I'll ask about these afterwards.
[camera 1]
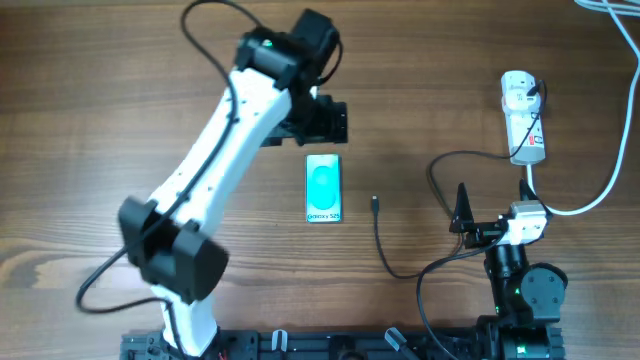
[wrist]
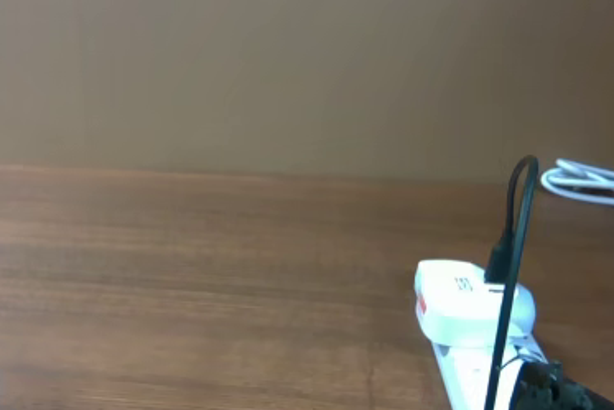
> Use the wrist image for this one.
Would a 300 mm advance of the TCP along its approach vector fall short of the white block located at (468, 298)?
no
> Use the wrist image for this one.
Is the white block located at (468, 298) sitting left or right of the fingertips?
right
